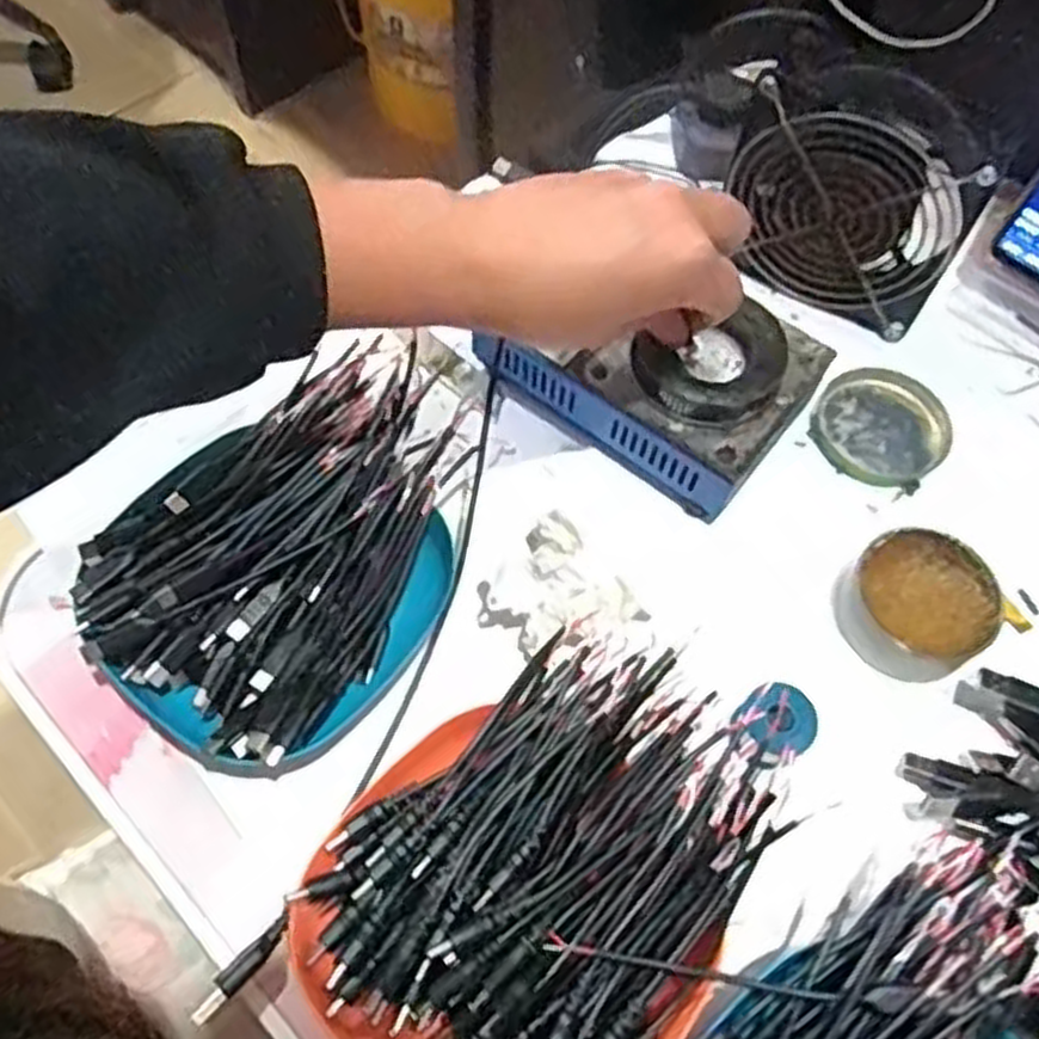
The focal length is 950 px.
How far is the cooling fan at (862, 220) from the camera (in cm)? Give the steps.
Edges: (755, 81), (995, 186)
True size: about 13.4 cm
Apparent size = sqrt((995 - 755)^2 + (186 - 81)^2) = 262 px
Distance from the camera = focal length * true size / apparent size = 950 * 13.4 / 262 = 48.6 cm
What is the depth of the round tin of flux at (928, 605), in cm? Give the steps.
Edges: (832, 604), (1003, 604)
True size: about 7.7 cm
Apparent size = 1003 - 832 = 171 px
Distance from the camera = focal length * true size / apparent size = 950 * 7.7 / 171 = 42.8 cm
